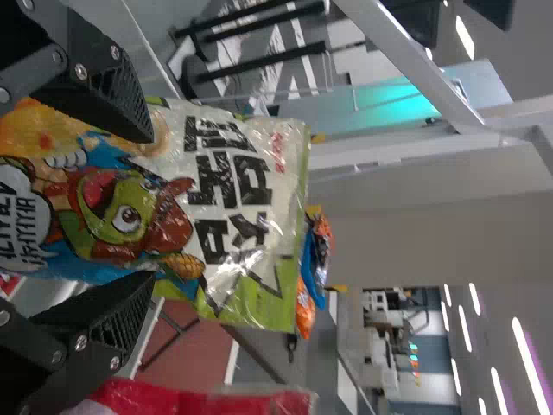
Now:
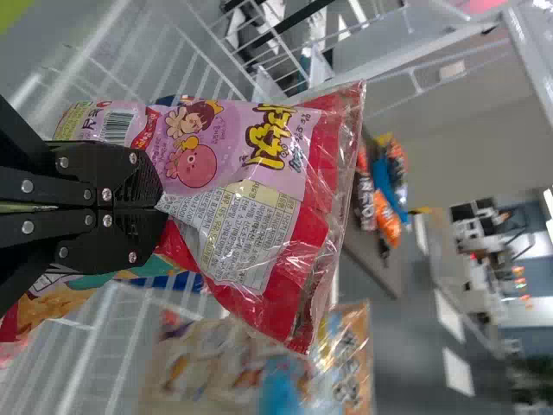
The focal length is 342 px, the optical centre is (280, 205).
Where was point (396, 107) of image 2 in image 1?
[330, 180]
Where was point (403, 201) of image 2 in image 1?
[321, 284]
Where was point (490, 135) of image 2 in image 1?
[416, 229]
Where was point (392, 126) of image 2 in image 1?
[324, 199]
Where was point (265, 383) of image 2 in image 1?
out of view
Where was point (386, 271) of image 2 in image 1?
[290, 368]
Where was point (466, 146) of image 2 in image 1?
[392, 235]
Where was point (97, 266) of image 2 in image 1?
on the gripper
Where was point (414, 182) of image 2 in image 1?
[336, 260]
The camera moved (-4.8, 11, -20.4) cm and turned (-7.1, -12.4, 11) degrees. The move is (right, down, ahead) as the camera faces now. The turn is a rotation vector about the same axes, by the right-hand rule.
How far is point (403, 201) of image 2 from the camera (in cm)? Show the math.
Same point in image 1: (321, 284)
Lens distortion: small
Corrected for the turn = (321, 284) rotated by (7.1, 12.4, -11) degrees = (408, 227)
Shift in y = 227 − 201 = 26 px
Pixels from centre = 227 − 205 = 22 px
Depth = (focal length × move down − pixels from centre × move ahead) / shift = (342 × 11 − 22 × (-20.4)) / 26 = (3762 − (-448.8)) / 26 = 4210.8 / 26 = 162.0 cm
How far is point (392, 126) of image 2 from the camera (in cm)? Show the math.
Same point in image 1: (324, 199)
Lens distortion: small
Corrected for the turn = (324, 199) rotated by (7.1, 12.4, -11) degrees = (397, 139)
Shift in y = 139 − 126 = 13 px
Pixels from centre = 139 − 205 = -66 px
Depth = (focal length × move down − pixels from centre × move ahead) / shift = (342 × 11 − (-66) × (-20.4)) / 13 = (3762 − 1346.4) / 13 = 2415.6 / 13 = 185.8 cm
